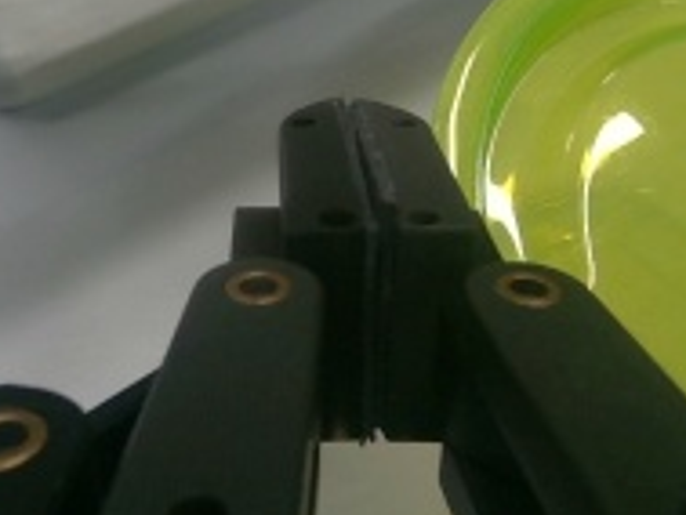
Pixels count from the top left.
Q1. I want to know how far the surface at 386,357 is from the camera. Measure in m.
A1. 0.088 meters

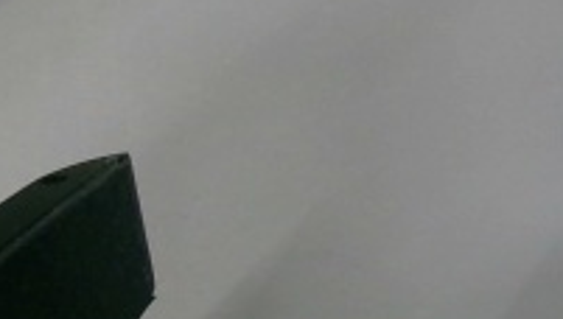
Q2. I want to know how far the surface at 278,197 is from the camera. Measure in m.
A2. 0.130 meters

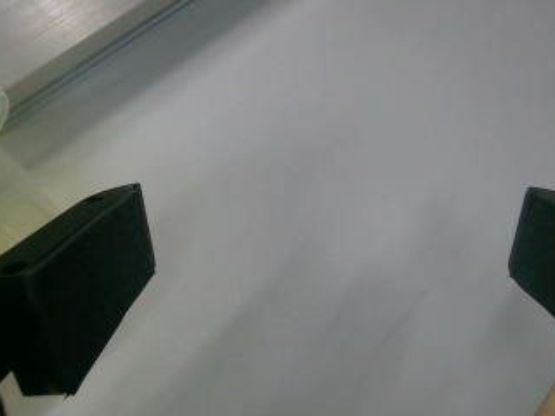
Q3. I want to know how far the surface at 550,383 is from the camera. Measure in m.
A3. 0.107 meters

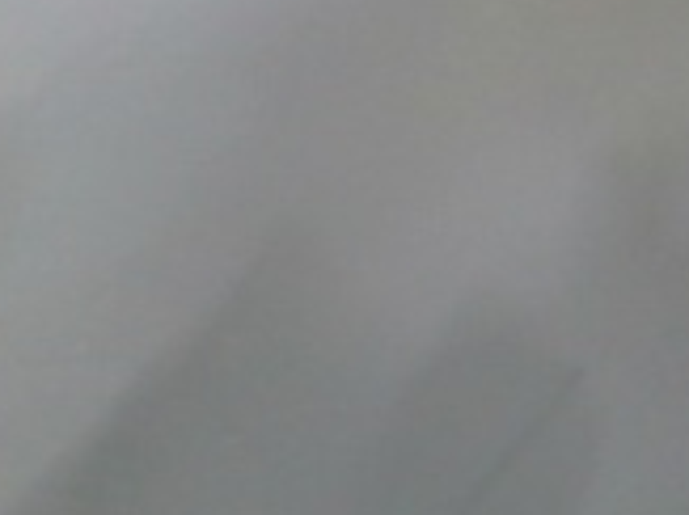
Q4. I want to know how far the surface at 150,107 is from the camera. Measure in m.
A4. 0.150 meters

